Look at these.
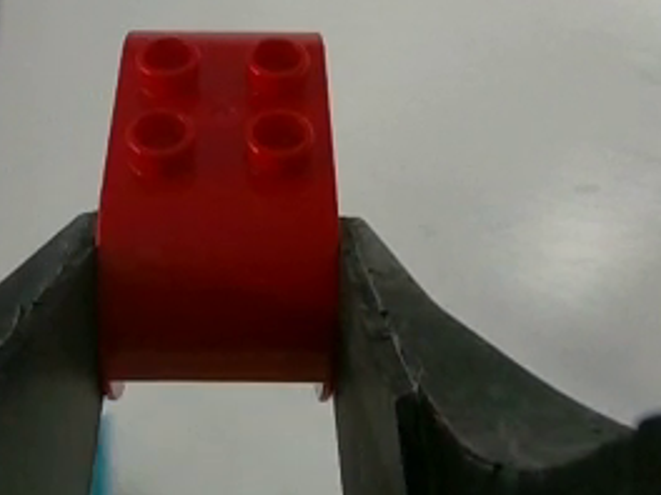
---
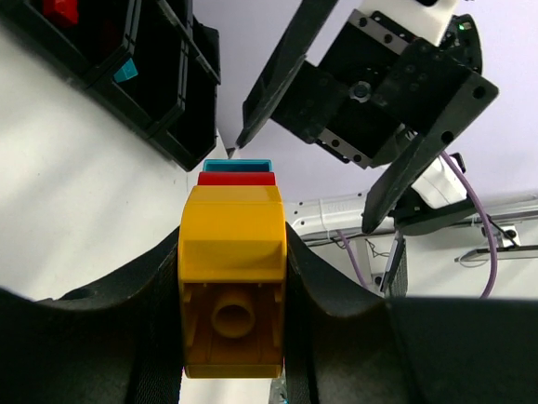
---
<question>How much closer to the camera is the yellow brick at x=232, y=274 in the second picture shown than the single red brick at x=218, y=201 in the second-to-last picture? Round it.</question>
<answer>3 centimetres.</answer>
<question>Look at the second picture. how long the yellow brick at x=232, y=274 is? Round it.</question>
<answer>7 centimetres.</answer>
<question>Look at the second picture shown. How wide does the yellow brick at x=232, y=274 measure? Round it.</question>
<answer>3 centimetres.</answer>
